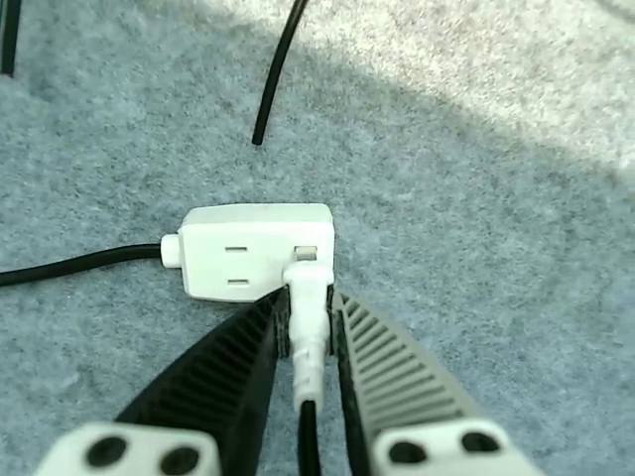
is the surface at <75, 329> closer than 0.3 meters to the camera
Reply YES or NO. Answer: YES
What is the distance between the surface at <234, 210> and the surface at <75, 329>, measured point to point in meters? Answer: 0.080
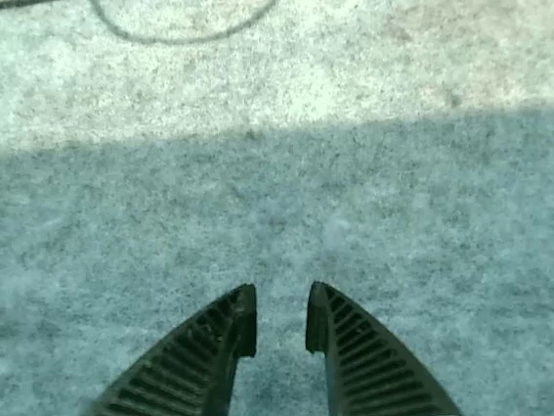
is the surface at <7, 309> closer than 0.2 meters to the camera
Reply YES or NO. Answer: YES
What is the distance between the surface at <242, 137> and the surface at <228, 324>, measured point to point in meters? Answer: 0.080
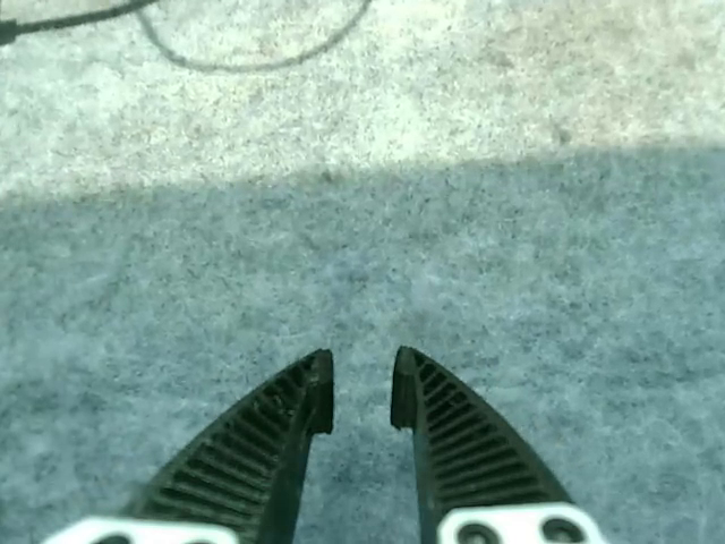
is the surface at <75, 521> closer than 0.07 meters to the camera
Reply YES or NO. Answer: NO
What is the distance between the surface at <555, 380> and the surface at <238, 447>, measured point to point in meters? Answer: 0.088
